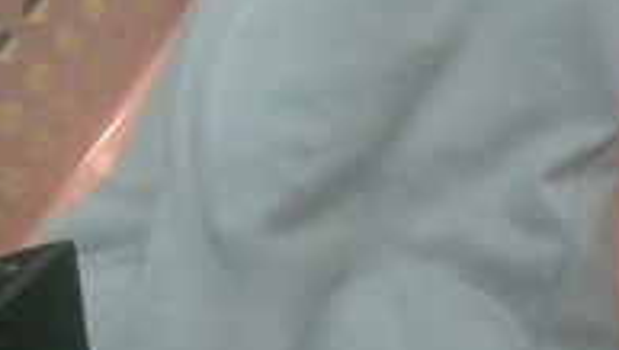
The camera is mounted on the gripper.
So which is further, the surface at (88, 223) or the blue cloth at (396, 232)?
The surface at (88, 223)
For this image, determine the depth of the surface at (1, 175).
Approx. 0.223 metres
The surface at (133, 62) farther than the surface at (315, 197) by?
Approx. 0.081 metres
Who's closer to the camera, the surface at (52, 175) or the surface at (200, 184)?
The surface at (200, 184)
